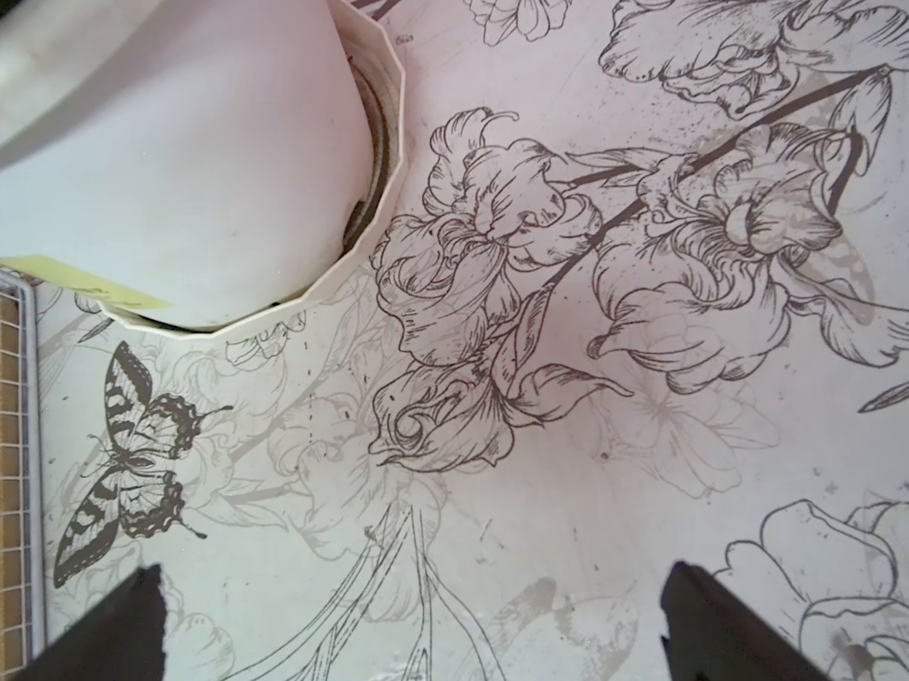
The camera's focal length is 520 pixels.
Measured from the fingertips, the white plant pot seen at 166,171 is 4 inches away.
